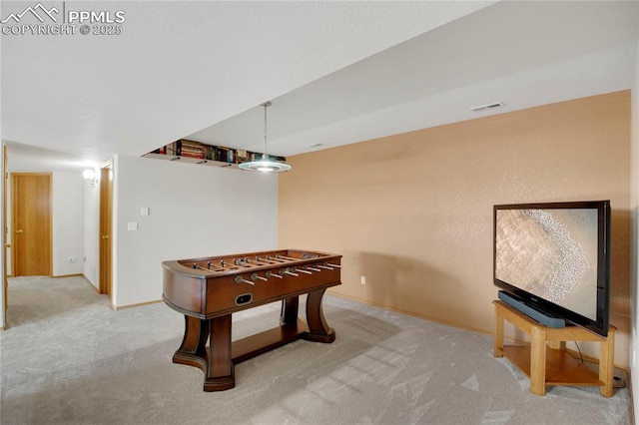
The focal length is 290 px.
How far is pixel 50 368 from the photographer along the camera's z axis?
8.18ft

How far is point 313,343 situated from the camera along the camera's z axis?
3.02 meters

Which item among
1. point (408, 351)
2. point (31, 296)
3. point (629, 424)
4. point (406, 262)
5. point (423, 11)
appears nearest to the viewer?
point (423, 11)

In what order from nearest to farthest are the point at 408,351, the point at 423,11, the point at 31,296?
the point at 423,11 < the point at 408,351 < the point at 31,296

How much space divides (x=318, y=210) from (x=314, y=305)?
87.5 inches

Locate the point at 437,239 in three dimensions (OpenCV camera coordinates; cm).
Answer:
(146, 34, 363)

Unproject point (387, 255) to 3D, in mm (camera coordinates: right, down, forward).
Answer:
(965, 613, 4141)

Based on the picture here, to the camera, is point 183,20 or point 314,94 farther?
point 314,94

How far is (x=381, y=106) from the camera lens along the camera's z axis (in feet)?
9.71

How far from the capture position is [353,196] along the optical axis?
15.1 ft

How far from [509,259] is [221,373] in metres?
2.71

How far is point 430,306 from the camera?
3.67m

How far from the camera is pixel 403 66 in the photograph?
7.06 ft

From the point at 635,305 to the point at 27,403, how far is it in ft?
14.0

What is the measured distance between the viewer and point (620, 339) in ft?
8.24

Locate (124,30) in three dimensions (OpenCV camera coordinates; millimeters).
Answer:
(-881, -823, 1325)

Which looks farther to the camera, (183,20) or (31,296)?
(31,296)

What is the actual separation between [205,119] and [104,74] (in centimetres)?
84

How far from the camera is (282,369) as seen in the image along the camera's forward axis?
250 centimetres

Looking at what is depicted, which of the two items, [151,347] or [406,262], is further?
[406,262]

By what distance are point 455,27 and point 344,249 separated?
3.46m

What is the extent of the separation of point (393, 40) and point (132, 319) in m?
4.11

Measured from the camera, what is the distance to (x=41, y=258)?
6141mm
